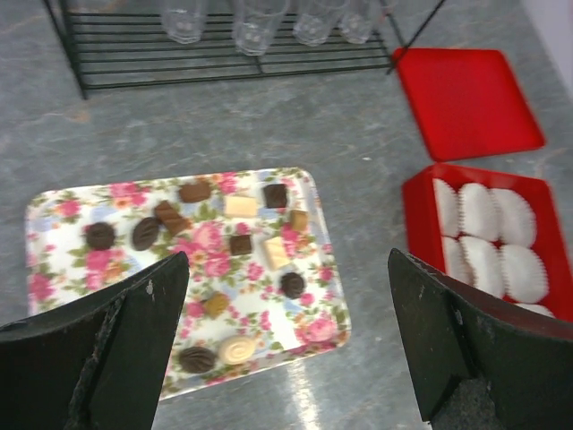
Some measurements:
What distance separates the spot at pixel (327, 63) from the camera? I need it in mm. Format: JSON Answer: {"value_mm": 513}
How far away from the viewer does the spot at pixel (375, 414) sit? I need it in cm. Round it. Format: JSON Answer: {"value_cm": 38}
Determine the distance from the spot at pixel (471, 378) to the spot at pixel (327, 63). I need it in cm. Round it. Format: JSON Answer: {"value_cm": 50}
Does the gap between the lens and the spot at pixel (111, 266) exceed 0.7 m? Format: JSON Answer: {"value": false}
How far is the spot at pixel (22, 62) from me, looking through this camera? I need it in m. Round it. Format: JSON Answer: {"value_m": 0.39}
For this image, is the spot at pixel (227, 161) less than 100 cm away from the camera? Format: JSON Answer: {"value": true}
